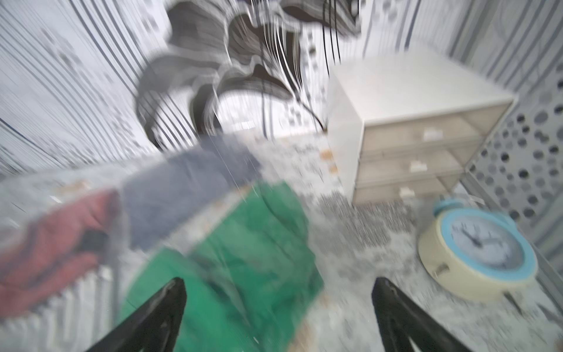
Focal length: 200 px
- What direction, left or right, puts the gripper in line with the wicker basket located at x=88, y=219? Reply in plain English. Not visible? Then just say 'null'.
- null
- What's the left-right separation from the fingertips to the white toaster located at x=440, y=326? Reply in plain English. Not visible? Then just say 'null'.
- null
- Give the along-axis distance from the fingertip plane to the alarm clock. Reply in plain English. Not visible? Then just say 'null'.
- Close to 86 mm.
